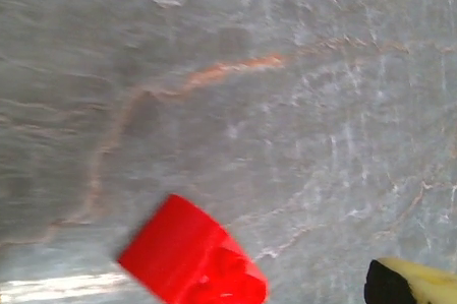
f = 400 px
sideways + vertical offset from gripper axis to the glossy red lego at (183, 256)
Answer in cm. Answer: 0.2 cm to the right, then 2.3 cm down
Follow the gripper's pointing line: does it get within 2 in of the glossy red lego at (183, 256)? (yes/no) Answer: yes
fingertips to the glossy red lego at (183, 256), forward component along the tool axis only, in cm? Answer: 3.3 cm
